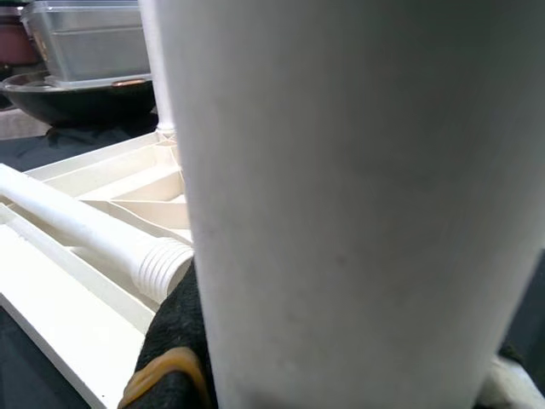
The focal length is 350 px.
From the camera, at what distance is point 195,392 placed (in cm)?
6.1

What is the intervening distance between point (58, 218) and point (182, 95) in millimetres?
313

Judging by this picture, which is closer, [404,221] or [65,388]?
[404,221]

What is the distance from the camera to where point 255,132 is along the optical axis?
4.3cm

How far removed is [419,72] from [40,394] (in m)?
0.284

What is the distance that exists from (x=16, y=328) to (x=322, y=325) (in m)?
0.307

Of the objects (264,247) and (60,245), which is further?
(60,245)

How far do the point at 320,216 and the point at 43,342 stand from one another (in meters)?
0.256

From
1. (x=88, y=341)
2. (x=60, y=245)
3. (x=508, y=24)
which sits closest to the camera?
(x=508, y=24)

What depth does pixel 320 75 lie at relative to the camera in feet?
0.125

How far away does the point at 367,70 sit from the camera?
0.037 metres

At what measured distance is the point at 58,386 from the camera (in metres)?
0.228

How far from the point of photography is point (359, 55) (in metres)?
0.037

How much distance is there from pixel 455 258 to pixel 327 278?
1.7cm

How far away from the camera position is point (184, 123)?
50mm

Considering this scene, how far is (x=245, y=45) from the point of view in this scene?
0.040 m

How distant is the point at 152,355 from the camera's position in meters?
0.064

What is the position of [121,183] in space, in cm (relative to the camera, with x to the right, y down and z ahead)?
(-20.2, -2.1, 45.6)

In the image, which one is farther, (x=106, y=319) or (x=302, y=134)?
(x=106, y=319)

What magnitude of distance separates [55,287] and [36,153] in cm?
43.3

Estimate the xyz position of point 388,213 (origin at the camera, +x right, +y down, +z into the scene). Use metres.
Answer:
(0.014, 0.002, 0.043)

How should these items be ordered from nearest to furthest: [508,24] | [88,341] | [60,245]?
1. [508,24]
2. [88,341]
3. [60,245]

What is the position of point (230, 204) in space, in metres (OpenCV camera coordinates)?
(-0.006, 0.001, 0.049)
